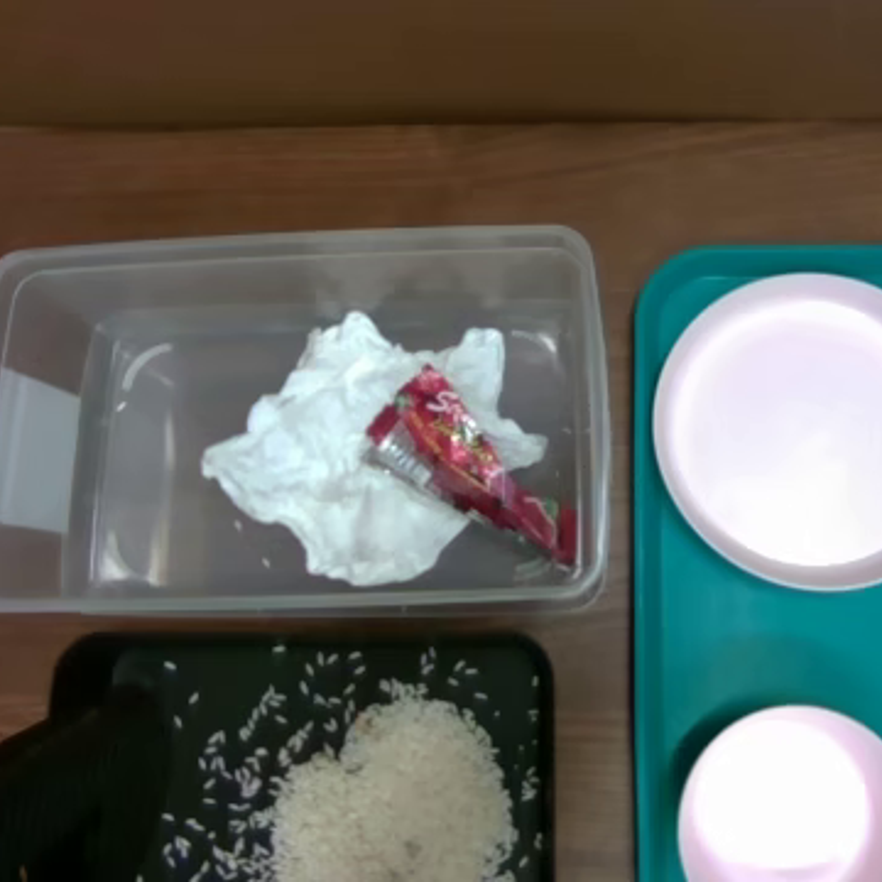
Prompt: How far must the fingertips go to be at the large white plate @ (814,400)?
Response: 41.7 cm.

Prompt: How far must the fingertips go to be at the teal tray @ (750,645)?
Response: 38.0 cm.

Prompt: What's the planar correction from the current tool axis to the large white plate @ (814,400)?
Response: Right 15.6 cm, then down 11.5 cm.

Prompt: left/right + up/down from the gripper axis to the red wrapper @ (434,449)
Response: Left 6.4 cm, then down 11.9 cm.

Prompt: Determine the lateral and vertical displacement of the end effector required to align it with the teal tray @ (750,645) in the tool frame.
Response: Right 11.1 cm, then down 22.8 cm.

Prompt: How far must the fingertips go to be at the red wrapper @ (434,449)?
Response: 34.0 cm.

